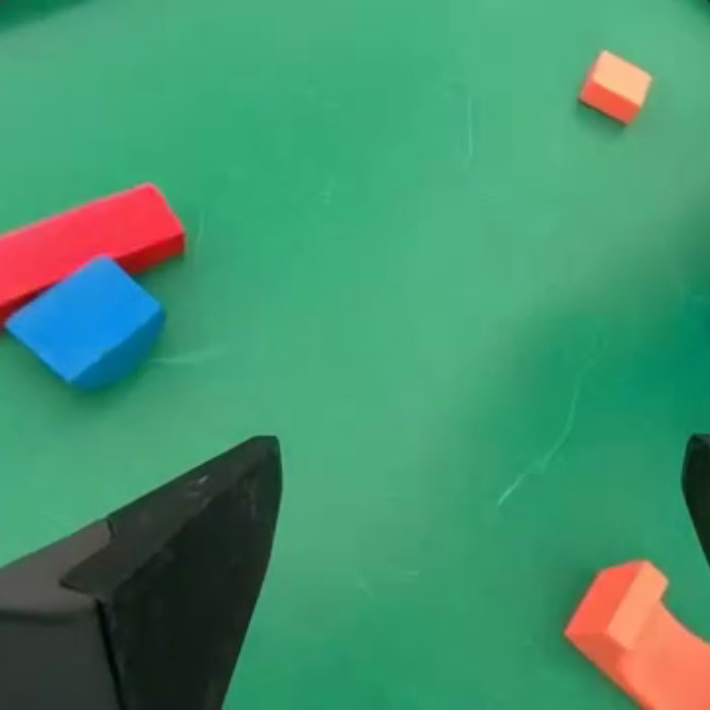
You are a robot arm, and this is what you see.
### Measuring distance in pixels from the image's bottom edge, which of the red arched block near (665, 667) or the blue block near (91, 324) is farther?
The blue block.

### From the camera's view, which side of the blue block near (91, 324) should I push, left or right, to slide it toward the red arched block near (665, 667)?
Left.

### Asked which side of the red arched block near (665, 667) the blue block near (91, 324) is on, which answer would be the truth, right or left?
Left.

